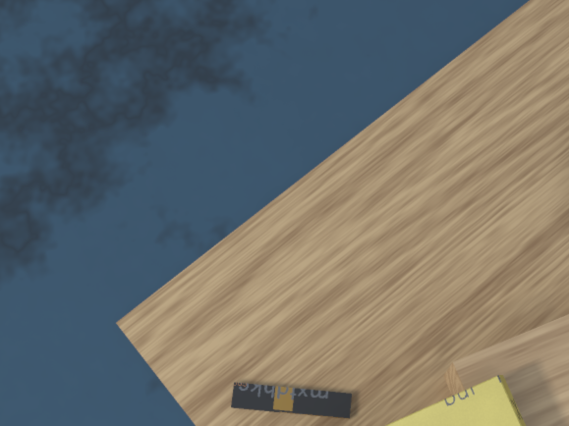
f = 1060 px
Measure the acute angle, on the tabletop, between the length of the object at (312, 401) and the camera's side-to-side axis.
Approximately 6°.
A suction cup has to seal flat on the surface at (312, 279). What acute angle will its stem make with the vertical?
Approximately 0°.
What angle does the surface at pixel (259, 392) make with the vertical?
Approximately 90°.
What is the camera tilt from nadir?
Approximately 17°.
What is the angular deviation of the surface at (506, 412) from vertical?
Approximately 70°.
